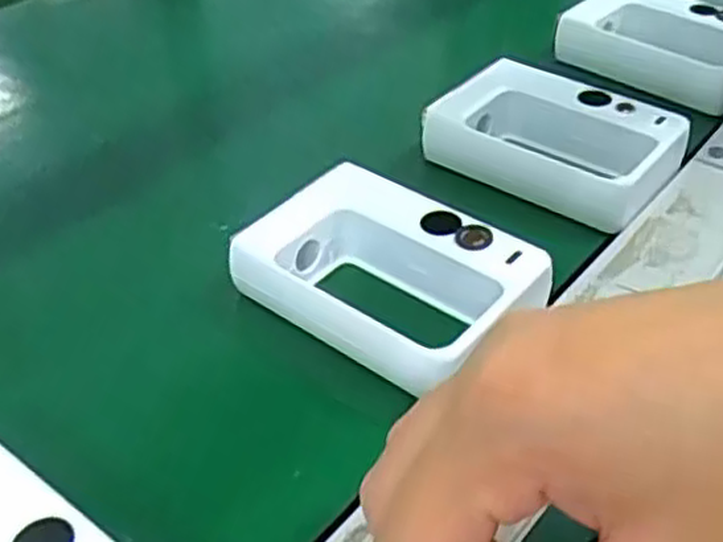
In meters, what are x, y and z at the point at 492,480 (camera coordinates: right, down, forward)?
(0.022, 0.036, 0.140)

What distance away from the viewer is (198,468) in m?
0.250

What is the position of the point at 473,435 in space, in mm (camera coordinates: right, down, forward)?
(19, 28, 141)

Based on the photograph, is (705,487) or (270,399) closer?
(705,487)

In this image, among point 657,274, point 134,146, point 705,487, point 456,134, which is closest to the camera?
point 705,487

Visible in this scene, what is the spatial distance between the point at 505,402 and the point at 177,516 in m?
0.134

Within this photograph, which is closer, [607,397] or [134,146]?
[607,397]

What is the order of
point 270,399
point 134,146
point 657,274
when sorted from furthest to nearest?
point 134,146 > point 657,274 > point 270,399

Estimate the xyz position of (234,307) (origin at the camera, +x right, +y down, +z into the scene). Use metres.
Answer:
(-0.045, 0.013, 0.293)

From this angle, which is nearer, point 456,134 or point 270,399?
point 270,399

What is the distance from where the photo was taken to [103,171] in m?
0.616

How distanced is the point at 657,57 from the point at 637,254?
0.133 metres

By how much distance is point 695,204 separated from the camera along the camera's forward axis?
0.324 meters

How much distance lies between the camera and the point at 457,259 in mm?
276

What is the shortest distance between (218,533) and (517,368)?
0.127m

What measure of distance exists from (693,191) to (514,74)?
3.62 inches

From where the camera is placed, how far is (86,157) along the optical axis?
0.605m

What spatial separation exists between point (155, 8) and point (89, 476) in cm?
40.9

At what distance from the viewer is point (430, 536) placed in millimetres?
147

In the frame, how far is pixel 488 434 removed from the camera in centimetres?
13.9

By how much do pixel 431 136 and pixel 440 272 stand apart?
3.38 inches

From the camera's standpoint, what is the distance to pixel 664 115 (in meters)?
0.336

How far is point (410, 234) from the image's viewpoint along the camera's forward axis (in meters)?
0.286
